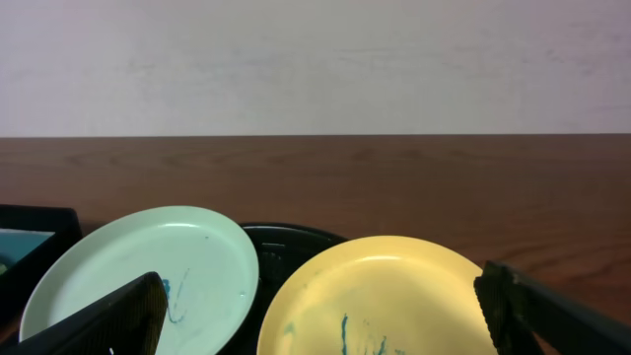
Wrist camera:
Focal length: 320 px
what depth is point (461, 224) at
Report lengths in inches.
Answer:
14.9 in
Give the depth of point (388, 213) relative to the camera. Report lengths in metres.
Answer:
0.403 m
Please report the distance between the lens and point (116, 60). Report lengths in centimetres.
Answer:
57.6 cm
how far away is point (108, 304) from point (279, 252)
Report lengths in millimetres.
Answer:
278 mm
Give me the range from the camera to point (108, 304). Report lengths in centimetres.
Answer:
7.3 cm
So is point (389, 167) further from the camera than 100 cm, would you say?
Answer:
no
